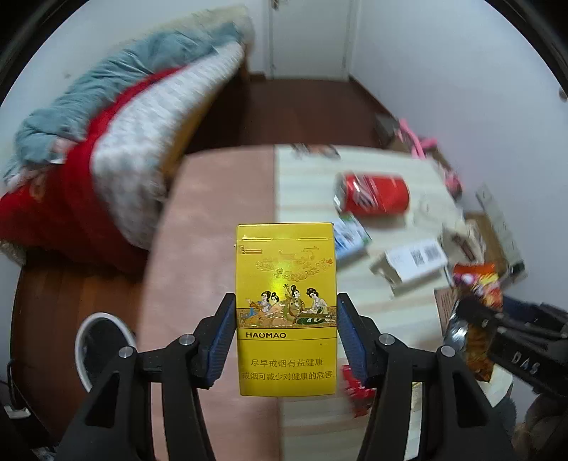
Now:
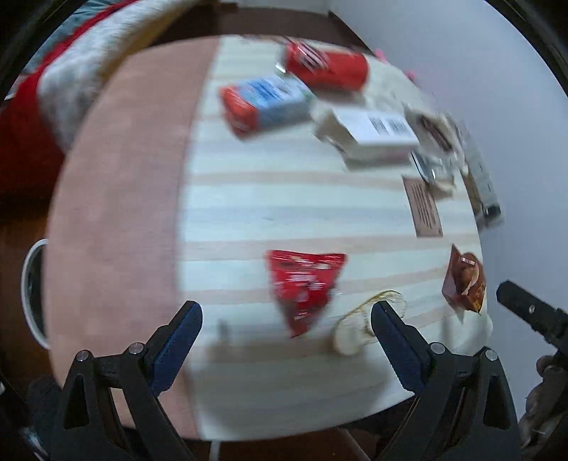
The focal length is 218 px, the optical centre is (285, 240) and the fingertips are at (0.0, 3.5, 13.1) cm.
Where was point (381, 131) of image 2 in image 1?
[419, 263]
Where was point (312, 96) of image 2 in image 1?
[368, 238]
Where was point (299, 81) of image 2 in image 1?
[356, 222]
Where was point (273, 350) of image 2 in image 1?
[340, 425]
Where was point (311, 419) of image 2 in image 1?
out of view
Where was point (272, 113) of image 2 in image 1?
[340, 261]
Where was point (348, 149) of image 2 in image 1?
[395, 281]
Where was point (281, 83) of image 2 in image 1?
[345, 229]
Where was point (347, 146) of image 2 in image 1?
[394, 279]
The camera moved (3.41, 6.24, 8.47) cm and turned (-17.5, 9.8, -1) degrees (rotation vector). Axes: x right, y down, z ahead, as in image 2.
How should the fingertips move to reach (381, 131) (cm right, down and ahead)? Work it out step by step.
Same point in image 1: (419, 263)
Lens distortion: too large to triangulate
Estimated depth: about 18.3 cm
Right of the camera: about 9.5 cm
Down from the camera: about -10.9 cm
From the fingertips = (right, down, depth) - fingertips = (9.5, -10.9, 18.3) - (0.0, 3.5, 13.1) = (9.5, -14.4, 5.2) cm
Between the fingers? no
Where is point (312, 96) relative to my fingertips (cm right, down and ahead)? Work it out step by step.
Same point in image 1: (368, 238)
Lens distortion: too large to triangulate
Estimated depth: about 18.3 cm
Right of the camera: about 2.7 cm
Down from the camera: about -14.6 cm
From the fingertips = (right, down, depth) - fingertips = (2.7, -14.6, 18.3) - (0.0, 3.5, 13.1) = (2.7, -18.1, 5.2) cm
Between the fingers? no
